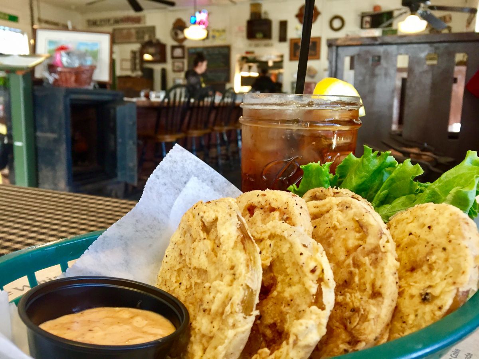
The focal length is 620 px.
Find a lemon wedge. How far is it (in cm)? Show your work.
Pixel: (337, 90)
Edge pixels: (319, 81), (362, 100)
Size in the image = √((362 − 319)² + (100 − 81)²) = 47 px
Actual size ≈ 3.8 cm
Depth = focal length × actual size / size in the image = 620 × 3.8 / 47 = 50.1 cm
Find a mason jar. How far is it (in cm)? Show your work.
Pixel: (294, 135)
Edge pixels: (241, 156), (361, 105)
Size in the image = √((361 − 241)² + (156 − 105)²) = 130 px
Actual size ≈ 9.8 cm
Depth = focal length × actual size / size in the image = 620 × 9.8 / 130 = 46.7 cm
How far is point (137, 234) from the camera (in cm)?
43.2
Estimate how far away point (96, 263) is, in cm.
42.0
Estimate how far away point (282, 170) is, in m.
0.47
